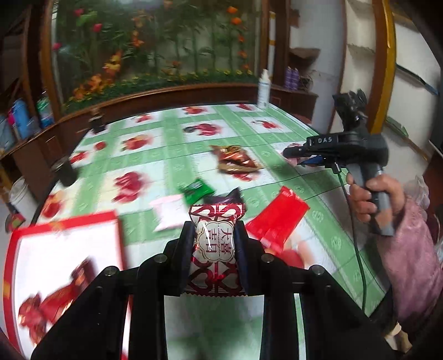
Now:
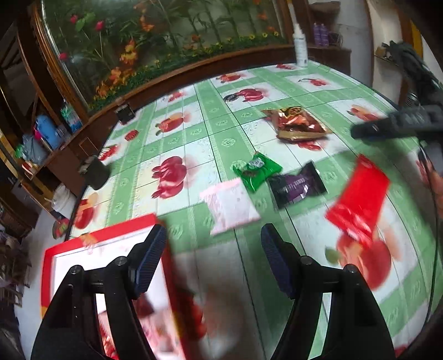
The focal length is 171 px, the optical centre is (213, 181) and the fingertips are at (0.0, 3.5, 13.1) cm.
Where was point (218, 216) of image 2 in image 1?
[161, 219]
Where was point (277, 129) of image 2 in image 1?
[218, 161]
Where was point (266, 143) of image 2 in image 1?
[207, 171]
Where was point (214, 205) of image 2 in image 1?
[159, 211]
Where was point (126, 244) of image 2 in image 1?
[89, 233]
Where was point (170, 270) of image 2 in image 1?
[122, 255]
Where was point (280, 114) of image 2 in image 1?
[221, 150]
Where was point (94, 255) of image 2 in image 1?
[59, 239]
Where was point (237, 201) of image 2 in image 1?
[176, 210]
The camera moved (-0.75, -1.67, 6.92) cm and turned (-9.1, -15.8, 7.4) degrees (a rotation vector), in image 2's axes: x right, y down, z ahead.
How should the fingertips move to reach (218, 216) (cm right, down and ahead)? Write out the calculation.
Match in image 1: (161, 219)
Lens distortion: too large to triangulate
Depth by eye ~ 17.5 cm
Right of the camera = (x - centre x) * depth / focal length = (218 - 213) * 17.5 / 171 = 0.5 cm
Down from the camera = (y - centre y) * depth / focal length = (216 - 181) * 17.5 / 171 = 3.6 cm
Offset = (right, down, depth) - fingertips = (0.5, 3.6, 17.5) - (0.0, 3.5, 13.1) = (0.5, 0.1, 4.4) cm
Between the fingers? no
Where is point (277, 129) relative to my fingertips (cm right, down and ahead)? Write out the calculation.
Match in image 1: (218, 161)
Lens distortion: too large to triangulate
Depth by eye ~ 23.8 cm
Right of the camera ~ 9.8 cm
Down from the camera ~ -8.0 cm
Offset = (right, down, depth) - fingertips = (9.8, -8.0, 23.8) - (0.0, 3.5, 13.1) = (9.8, -11.5, 10.7) cm
Between the fingers? no
